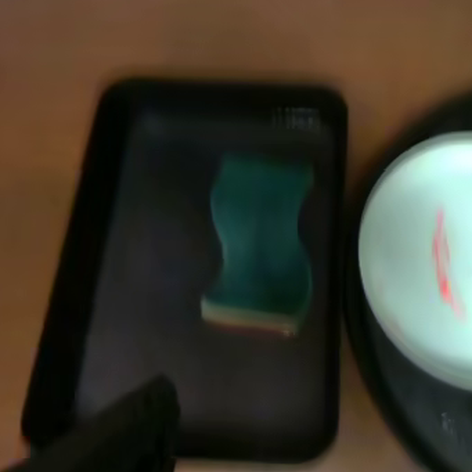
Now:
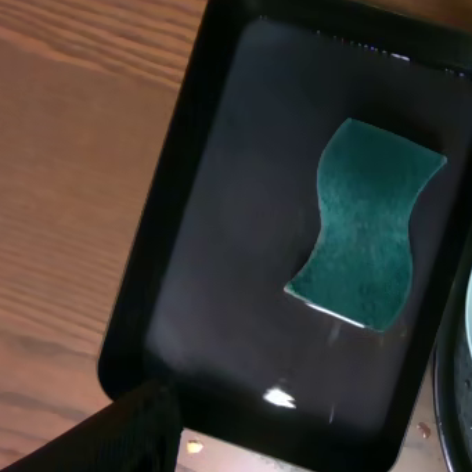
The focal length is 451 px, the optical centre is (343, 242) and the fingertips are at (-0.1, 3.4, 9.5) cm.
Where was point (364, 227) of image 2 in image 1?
[259, 239]
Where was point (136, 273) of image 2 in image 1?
[55, 338]
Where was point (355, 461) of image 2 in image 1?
[300, 444]
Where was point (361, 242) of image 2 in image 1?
[258, 251]
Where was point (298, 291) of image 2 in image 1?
[214, 304]
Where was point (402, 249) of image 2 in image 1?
[296, 248]
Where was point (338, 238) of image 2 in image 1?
[239, 253]
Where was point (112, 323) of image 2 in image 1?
[32, 388]
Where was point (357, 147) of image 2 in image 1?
[238, 179]
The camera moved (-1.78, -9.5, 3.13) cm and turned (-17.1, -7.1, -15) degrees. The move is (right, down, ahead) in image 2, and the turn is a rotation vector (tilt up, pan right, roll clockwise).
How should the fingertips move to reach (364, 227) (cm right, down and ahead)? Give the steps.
Match in image 1: (259, 239)
Lens distortion: small
Without the rotation = (259, 239) rotated by (17.1, 7.1, 15) degrees = (335, 87)
Disparity in y = 87 - 227 = -140 px
Pixels from centre = 87 - 242 = -155 px
Depth = (focal length · move down - pixels from centre · move ahead) / disparity = (451 · (-9.5) - (-155) · 3.13) / (-140) = (-4284.5 - (-485.15)) / (-140) = -3799.35 / (-140) = 27.1 cm
Right of the camera = (x - centre x) · depth / focal length = (364 - 343) · 27.1 / 451 = 1.3 cm
Down from the camera = (y - centre y) · depth / focal length = (227 - 242) · 27.1 / 451 = -0.9 cm
Offset = (right, down, depth) - fingertips = (1.3, -0.9, 27.1) - (-0.1, 3.4, 9.5) = (1.4, -4.3, 17.6) cm
Between the fingers? no
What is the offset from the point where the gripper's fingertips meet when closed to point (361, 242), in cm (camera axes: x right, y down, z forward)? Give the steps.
Match in image 1: (258, 251)
Lens distortion: small
Without the rotation = (258, 251) rotated by (17.1, 7.1, 15) degrees = (331, 99)
Disparity in y = 99 - 242 = -143 px
Pixels from centre = 99 - 242 = -143 px
Depth = (focal length · move down - pixels from centre · move ahead) / disparity = (451 · (-9.5) - (-143) · 3.13) / (-143) = (-4284.5 - (-447.59)) / (-143) = -3836.91 / (-143) = 26.8 cm
Right of the camera = (x - centre x) · depth / focal length = (361 - 343) · 26.8 / 451 = 1.1 cm
Down from the camera = (y - centre y) · depth / focal length = (242 - 242) · 26.8 / 451 = 0.0 cm
Offset = (right, down, depth) - fingertips = (1.1, 0.0, 26.8) - (-0.1, 3.4, 9.5) = (1.2, -3.4, 17.3) cm
Between the fingers? no
